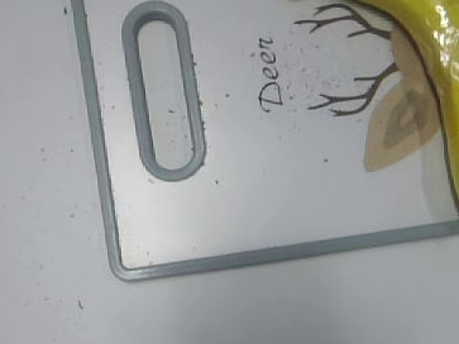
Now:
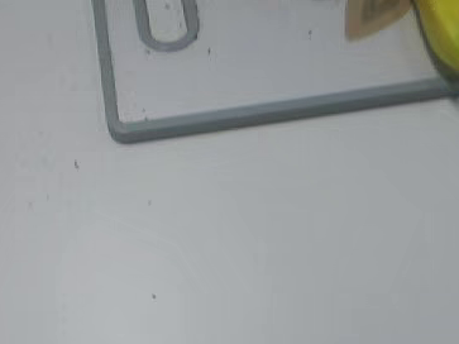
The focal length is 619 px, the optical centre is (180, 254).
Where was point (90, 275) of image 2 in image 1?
out of view
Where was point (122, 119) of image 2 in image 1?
[125, 264]
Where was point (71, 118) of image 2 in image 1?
[73, 255]
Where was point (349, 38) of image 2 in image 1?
[369, 167]
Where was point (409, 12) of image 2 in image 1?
[436, 135]
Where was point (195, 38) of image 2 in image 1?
[202, 164]
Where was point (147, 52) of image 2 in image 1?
[150, 181]
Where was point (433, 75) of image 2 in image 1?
[453, 217]
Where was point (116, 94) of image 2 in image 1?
[120, 233]
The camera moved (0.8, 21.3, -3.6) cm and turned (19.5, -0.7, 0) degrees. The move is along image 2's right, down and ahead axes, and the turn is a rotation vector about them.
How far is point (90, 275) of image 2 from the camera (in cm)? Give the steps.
In image 1: out of view, so can't triangulate
Depth by eye ≈ 35.4 cm
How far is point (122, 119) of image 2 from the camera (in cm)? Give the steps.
In image 1: (125, 264)
Lens distortion: small
Corrected for the turn = (125, 264) rotated by (-19.5, 0.7, 0) degrees = (129, 484)
Parallax in y = 484 - 119 = 365 px
Pixels from centre = 484 - 254 = 230 px
Depth = (focal length * move down - pixels from centre * move ahead) / parallax = (619 * 21.3 - 230 * (-3.6)) / 365 = (13184.7 - (-828)) / 365 = 14012.7 / 365 = 38.4 cm
